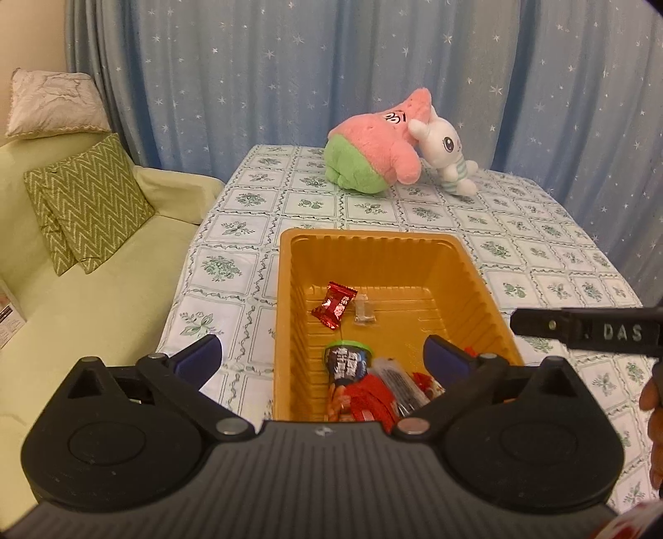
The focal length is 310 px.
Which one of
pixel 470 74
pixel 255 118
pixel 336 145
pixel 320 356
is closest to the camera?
pixel 320 356

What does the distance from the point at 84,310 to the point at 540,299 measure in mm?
1046

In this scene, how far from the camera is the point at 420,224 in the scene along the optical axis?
1.592ft

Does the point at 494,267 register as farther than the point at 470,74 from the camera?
No

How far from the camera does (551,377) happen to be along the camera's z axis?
0.228ft

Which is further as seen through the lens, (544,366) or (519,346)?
(519,346)

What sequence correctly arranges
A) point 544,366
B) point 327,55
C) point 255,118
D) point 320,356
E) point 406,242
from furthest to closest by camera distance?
point 255,118 > point 327,55 > point 406,242 > point 320,356 > point 544,366

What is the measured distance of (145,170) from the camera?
99.7cm

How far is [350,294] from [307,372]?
10.4cm

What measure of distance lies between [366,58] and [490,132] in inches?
15.55

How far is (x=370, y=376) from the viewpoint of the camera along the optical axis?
0.241 meters

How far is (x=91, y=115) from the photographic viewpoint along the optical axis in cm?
79.7

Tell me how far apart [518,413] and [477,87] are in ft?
2.674

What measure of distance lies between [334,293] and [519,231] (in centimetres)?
40.5

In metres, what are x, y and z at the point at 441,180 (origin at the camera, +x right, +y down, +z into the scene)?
(0.240, -0.166, 0.577)

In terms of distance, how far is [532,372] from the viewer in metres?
0.077

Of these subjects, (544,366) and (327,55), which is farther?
(327,55)

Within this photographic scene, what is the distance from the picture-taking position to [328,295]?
33.5cm

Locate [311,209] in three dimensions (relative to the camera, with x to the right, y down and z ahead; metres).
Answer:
(-0.018, -0.086, 0.495)

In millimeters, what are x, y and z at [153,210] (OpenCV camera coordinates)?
(-642, -196, 1043)

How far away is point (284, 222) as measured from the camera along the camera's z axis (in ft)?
1.505

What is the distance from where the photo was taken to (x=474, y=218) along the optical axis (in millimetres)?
517

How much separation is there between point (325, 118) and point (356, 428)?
925 mm
